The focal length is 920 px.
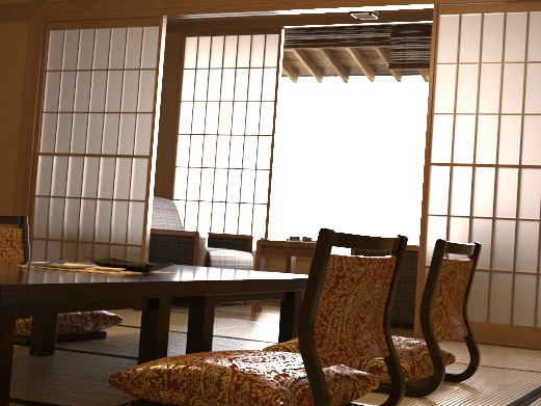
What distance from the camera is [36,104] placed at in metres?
6.67

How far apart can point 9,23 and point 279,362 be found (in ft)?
16.2

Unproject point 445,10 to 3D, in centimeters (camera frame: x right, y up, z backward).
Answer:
(102, 112, -530)

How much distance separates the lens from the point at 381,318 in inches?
107

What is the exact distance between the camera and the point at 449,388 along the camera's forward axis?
11.0 ft

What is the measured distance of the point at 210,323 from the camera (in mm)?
3379

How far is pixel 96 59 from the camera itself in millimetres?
10168

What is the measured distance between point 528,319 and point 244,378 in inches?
231

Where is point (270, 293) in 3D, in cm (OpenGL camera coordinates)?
(0, -37, -382)

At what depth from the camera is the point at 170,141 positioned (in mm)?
8164

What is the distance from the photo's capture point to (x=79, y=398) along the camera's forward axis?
9.22 ft

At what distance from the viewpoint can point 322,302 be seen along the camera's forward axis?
2.39 meters

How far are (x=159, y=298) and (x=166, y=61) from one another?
17.7 feet

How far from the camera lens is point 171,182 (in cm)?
812

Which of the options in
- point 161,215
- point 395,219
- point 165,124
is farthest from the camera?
point 395,219

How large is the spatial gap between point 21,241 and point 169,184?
11.5 ft

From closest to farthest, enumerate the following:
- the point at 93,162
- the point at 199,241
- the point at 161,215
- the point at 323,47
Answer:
the point at 199,241 < the point at 161,215 < the point at 323,47 < the point at 93,162

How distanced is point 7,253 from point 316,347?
2.63 metres

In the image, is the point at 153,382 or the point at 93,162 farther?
the point at 93,162

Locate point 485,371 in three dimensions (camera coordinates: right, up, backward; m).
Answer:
(0.92, -0.72, -3.88)

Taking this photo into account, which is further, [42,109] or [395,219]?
[395,219]

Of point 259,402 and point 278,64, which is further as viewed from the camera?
point 278,64

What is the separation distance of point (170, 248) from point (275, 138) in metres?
1.65
